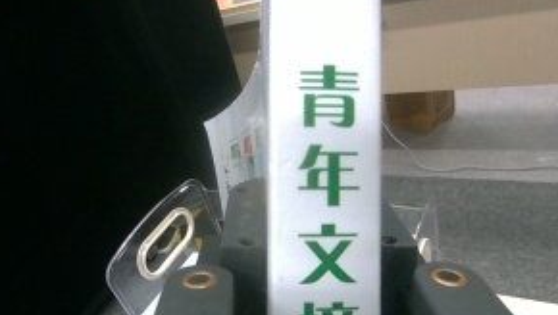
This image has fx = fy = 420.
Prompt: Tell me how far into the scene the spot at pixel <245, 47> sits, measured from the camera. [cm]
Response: I'd estimate 173.3 centimeters.

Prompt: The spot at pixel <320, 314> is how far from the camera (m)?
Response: Roughly 0.071 meters.

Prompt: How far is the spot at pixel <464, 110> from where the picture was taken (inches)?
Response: Looks like 78.2 inches.

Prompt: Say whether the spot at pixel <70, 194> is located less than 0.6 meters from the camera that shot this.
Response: No

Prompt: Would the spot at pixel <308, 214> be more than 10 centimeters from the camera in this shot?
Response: No

